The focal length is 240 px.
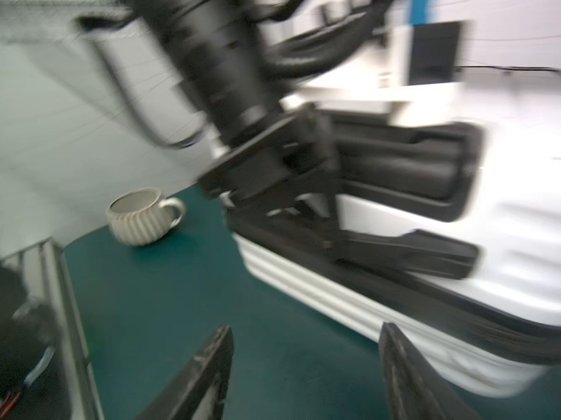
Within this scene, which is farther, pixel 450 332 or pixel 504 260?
pixel 450 332

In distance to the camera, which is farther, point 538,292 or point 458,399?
point 538,292

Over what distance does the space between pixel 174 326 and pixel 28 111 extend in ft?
1.453

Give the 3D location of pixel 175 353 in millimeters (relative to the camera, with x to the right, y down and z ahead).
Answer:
(-130, 167, 305)

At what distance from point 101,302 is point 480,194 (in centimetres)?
48.3

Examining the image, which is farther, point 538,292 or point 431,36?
point 538,292

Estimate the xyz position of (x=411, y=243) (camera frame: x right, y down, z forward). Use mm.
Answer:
(89, 21, 155)

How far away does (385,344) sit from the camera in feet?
0.276

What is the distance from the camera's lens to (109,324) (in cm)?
34.8

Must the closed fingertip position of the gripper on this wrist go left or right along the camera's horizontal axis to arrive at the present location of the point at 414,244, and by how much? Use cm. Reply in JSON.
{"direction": "right", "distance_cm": 8.4}

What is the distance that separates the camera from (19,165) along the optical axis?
464mm

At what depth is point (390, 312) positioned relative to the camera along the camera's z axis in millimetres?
207

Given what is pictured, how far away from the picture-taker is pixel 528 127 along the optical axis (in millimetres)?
135

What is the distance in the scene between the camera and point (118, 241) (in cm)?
49.7

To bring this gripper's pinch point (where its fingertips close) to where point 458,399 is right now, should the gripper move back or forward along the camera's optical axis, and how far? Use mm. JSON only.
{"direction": "back", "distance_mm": 40}

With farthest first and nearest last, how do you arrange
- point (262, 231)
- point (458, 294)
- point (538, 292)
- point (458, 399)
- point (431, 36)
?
point (262, 231), point (458, 294), point (538, 292), point (431, 36), point (458, 399)

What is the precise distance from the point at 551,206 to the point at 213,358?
17.3 centimetres

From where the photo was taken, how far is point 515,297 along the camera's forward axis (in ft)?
0.460

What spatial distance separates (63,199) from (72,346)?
1.057ft

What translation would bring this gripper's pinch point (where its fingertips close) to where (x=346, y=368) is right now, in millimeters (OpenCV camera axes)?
(70, 119, 172)

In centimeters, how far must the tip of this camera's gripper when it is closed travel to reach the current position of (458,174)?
12.8

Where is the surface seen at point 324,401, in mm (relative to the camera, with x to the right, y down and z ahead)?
(47, 188, 246)

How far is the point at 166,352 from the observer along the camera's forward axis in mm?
307

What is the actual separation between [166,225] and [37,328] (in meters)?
0.212

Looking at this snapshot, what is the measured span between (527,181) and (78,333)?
0.498 metres

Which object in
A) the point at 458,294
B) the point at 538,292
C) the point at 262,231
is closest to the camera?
the point at 538,292

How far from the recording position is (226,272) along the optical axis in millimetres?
399
